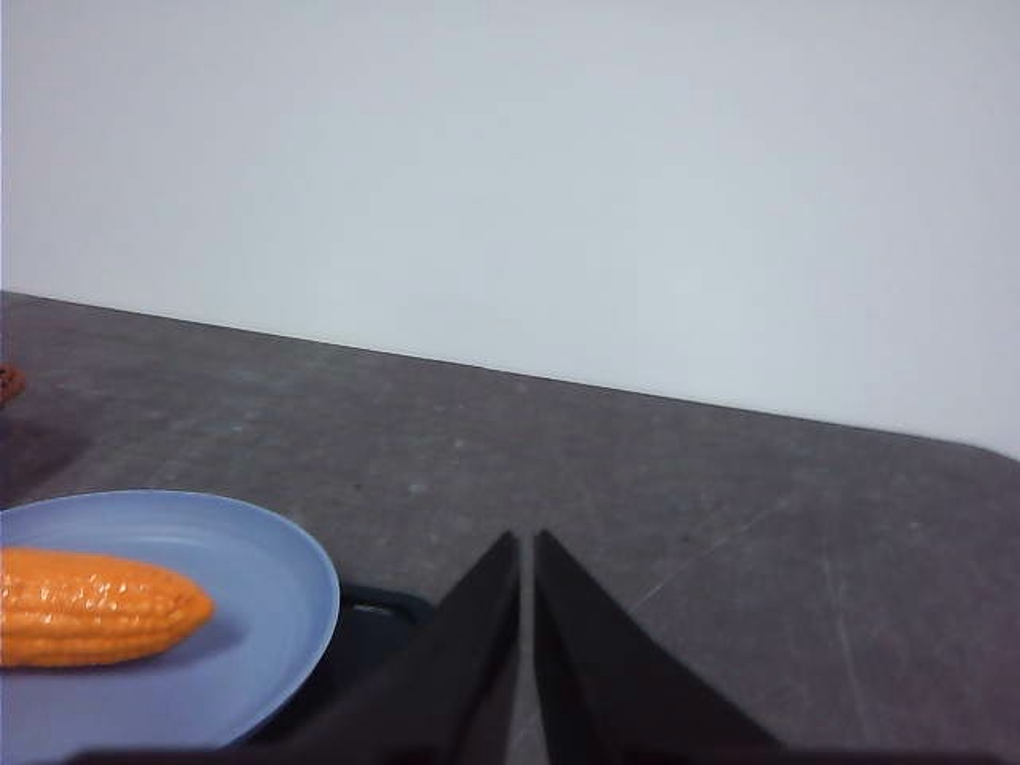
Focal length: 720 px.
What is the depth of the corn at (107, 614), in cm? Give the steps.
Real size ≈ 4.4 cm
Opposite edges: (107, 557), (107, 663)
Size in the image = 663 - 557 = 106 px
Distance = focal length × real size / size in the image = 720 × 4.4 / 106 = 29.9 cm
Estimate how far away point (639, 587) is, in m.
0.423
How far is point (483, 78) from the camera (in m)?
0.657
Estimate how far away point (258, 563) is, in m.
0.379
